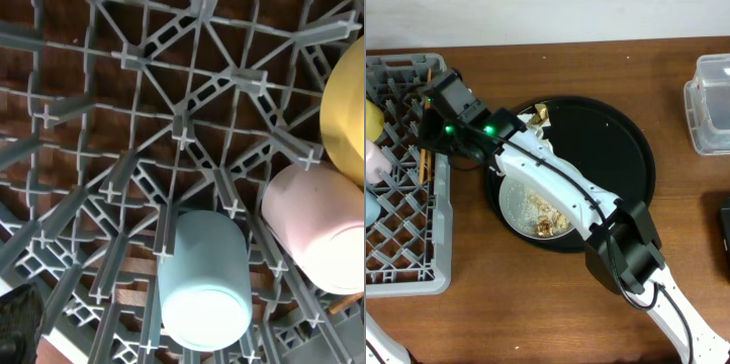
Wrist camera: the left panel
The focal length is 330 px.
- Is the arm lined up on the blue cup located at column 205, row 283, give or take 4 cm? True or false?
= False.
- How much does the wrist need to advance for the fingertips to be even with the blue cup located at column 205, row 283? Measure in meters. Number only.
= 0.079
